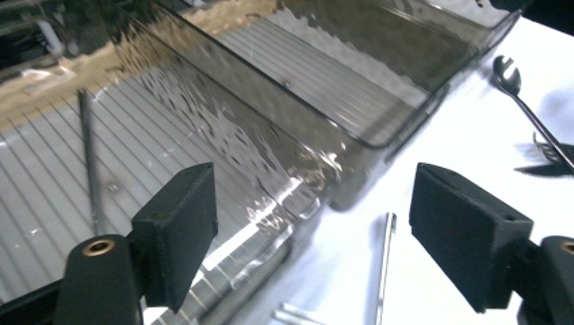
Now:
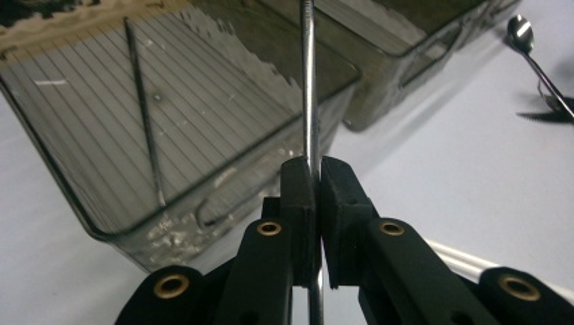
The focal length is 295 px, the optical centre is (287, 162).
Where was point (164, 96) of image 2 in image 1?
[121, 185]
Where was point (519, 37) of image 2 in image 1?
[506, 79]
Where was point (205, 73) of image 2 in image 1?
[167, 149]
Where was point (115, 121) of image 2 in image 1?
[60, 221]
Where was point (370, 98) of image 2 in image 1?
[352, 181]
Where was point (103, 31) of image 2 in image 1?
[53, 104]
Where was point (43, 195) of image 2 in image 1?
out of view
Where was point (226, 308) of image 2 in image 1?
on the gripper
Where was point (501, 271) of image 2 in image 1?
on the gripper
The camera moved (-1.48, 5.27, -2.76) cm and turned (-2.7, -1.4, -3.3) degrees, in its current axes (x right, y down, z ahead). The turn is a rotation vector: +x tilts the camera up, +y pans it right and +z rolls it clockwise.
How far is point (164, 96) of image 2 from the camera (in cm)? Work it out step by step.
Match in image 1: (121, 185)
Lens distortion: small
Corrected for the turn = (121, 185) rotated by (2.7, 1.4, 3.3) degrees = (130, 162)
Parallax in y = 162 − 96 = 66 px
Pixels from centre = 162 − 162 = 0 px
Depth = (focal length × move down − pixels from centre × move ahead) / parallax = (295 × 5.27 − 0 × (-2.76)) / 66 = (1554.65 − 0) / 66 = 1554.65 / 66 = 23.6 cm
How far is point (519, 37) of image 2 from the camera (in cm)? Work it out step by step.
Match in image 1: (506, 79)
Lens distortion: small
Corrected for the turn = (506, 79) rotated by (2.7, 1.4, 3.3) degrees = (526, 76)
Parallax in y = 76 − 37 = 39 px
Pixels from centre = 76 − 162 = -86 px
Depth = (focal length × move down − pixels from centre × move ahead) / parallax = (295 × 5.27 − (-86) × (-2.76)) / 39 = (1554.65 − 237.36) / 39 = 1317.29 / 39 = 33.8 cm
